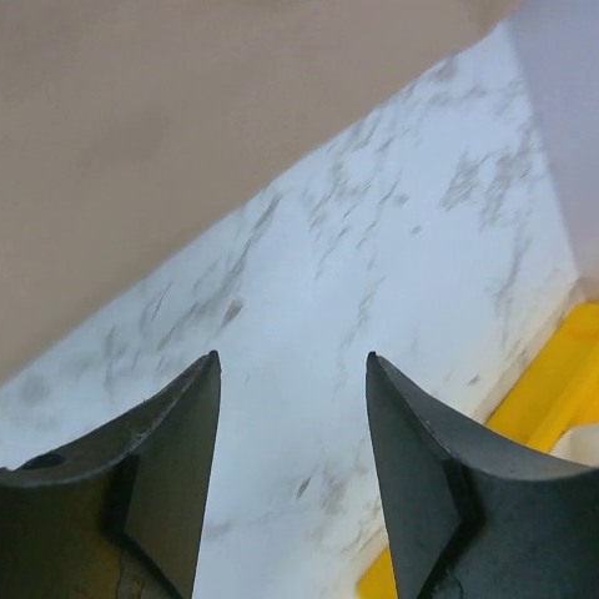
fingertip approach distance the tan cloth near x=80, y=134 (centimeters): 12
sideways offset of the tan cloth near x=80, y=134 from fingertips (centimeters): left 10
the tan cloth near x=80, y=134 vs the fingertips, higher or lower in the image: higher
